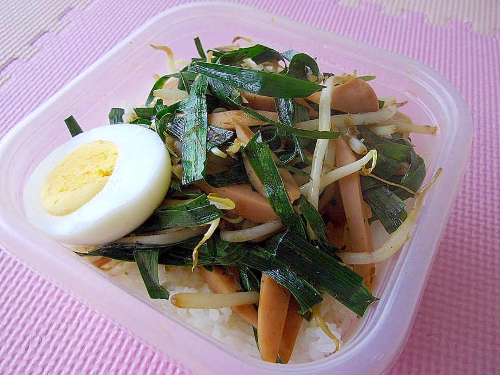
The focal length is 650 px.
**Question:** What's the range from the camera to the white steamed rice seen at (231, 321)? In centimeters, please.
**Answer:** 22.4 cm

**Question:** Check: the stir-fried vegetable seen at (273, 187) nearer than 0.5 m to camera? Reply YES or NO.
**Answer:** YES

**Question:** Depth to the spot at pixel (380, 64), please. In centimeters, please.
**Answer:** 27.3 cm

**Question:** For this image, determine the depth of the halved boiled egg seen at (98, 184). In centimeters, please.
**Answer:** 21.6 cm

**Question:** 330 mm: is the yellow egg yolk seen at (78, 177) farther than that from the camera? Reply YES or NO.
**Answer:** NO

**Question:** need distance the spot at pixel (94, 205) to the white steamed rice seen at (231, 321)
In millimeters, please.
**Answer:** 61 mm

